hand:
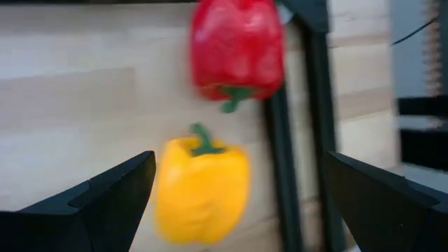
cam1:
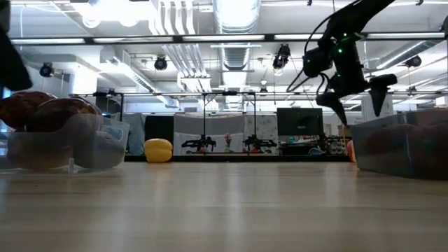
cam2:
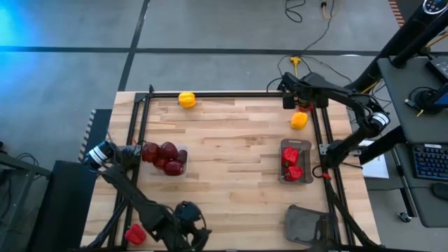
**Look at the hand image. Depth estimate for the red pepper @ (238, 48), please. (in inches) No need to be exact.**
Looks like 7 inches.

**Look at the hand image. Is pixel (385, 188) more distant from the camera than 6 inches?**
No

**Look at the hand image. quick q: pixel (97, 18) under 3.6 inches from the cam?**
No

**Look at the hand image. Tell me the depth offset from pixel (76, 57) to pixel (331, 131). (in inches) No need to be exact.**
Around 2 inches deeper.

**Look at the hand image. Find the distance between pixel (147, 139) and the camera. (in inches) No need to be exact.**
Depth: 8 inches.

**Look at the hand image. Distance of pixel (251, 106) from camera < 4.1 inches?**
No

